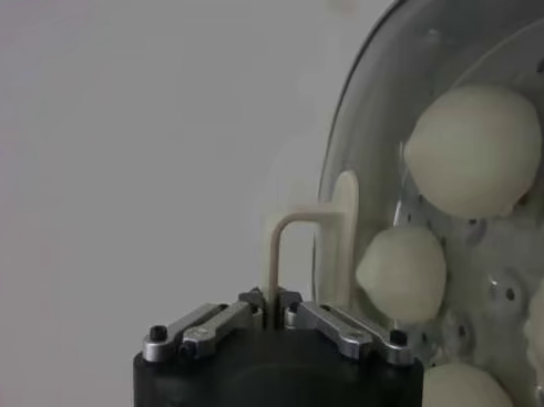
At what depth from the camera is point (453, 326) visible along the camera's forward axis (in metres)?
0.264

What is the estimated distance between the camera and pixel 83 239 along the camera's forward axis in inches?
18.59

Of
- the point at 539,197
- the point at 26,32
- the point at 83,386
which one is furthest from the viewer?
the point at 83,386

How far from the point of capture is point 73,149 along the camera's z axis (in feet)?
1.517

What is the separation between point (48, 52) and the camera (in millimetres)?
450

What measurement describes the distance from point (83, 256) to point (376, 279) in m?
0.385

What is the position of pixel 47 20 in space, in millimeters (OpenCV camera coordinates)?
(-287, -233, 447)

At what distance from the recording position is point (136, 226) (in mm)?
482

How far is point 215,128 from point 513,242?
1.212 ft

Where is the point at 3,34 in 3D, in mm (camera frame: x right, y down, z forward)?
(-339, -213, 440)

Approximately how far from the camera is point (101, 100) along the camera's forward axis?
464 millimetres

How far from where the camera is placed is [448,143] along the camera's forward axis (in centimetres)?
20.7

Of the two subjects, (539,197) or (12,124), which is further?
(12,124)

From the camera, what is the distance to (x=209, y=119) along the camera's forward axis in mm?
488

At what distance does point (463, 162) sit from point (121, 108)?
416 millimetres

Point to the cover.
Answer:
[377, 122]

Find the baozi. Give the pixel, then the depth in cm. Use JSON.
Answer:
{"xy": [475, 152], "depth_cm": 19.8}

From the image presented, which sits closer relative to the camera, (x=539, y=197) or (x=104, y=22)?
(x=539, y=197)

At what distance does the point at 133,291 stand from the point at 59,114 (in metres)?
0.253
